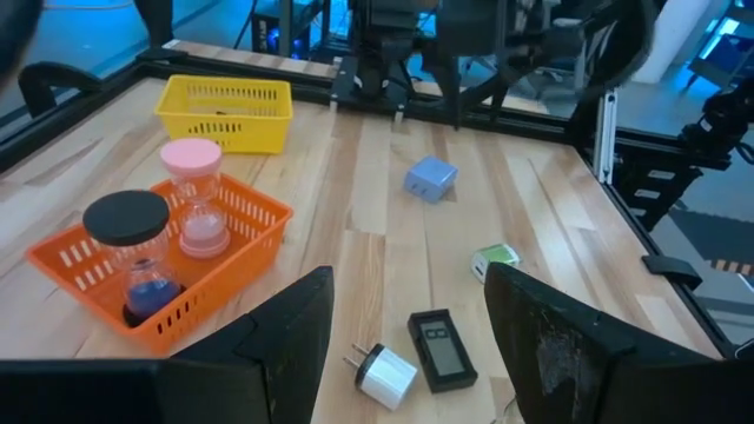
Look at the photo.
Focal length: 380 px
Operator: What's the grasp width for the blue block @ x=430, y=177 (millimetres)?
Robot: 51 millimetres
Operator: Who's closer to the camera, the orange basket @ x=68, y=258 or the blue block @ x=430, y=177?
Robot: The orange basket
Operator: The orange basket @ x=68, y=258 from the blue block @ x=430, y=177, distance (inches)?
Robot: 13.8 inches
